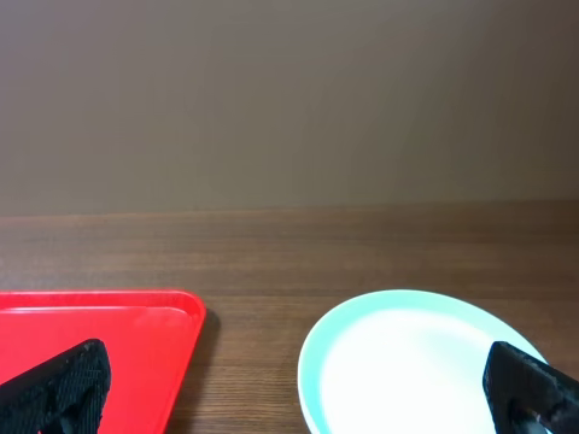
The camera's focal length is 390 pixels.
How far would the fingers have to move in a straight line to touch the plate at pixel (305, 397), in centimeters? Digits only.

20.6

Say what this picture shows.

It shows a red tray-like object and a round pale dish on a wooden surface, with black gripper tips at the edges.

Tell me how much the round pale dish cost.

The photo doesn't show its price, so I can't tell.

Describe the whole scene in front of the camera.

A red tray-like item sits at the left and a round, pale dish with a mint-green rim sits at the right, both on a dark brown wooden surface. A plain greyish wall fills the background. Black gripper fingertips reach in at the lower left and lower right.

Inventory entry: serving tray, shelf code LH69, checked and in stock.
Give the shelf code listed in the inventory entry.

LH69

